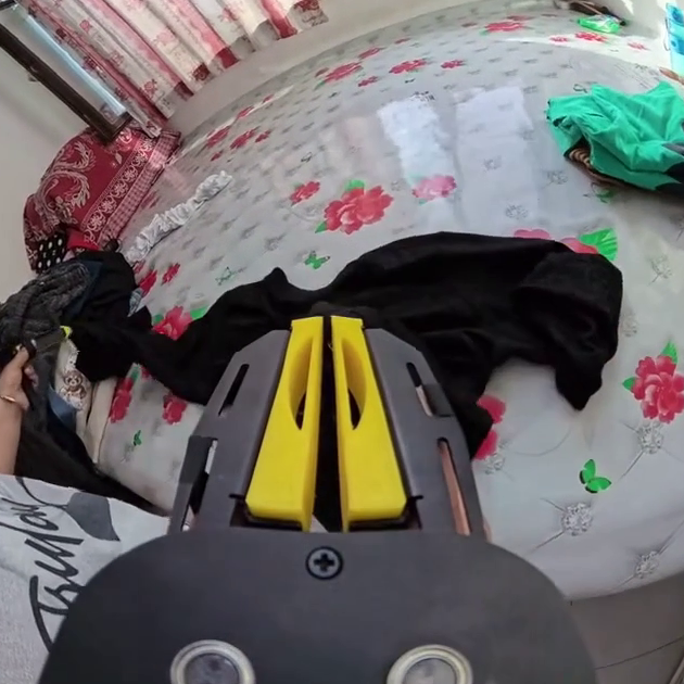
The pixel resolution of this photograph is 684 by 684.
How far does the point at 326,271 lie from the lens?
0.51 metres

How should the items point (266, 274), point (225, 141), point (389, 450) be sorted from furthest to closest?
1. point (225, 141)
2. point (266, 274)
3. point (389, 450)

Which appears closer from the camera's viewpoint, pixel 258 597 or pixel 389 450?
pixel 258 597

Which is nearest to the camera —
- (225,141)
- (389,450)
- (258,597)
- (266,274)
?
(258,597)

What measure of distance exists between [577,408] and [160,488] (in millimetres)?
636

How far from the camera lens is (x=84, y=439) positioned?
0.60m

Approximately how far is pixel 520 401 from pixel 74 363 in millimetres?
1011

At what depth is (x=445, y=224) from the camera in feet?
1.47

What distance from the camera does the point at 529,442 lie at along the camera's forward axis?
28.1 centimetres

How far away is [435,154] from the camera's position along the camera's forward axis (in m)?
0.53

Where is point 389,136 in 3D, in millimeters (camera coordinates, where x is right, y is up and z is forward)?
(122, 486, 625)

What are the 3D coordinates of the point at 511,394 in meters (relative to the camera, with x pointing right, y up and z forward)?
(0.189, -0.059, 0.310)

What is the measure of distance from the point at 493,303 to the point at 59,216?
1928 mm

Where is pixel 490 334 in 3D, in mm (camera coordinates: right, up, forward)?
(171, 7, 330)

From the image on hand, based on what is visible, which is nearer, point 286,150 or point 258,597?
point 258,597

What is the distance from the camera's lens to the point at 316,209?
60.5 centimetres

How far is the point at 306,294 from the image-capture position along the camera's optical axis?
487mm

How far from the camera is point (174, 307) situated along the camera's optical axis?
2.257 feet

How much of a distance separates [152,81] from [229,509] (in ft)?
7.23

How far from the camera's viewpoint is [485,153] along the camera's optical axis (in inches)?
18.77

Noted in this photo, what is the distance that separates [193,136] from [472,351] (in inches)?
82.47

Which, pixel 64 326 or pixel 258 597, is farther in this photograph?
pixel 64 326

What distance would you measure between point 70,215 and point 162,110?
900mm
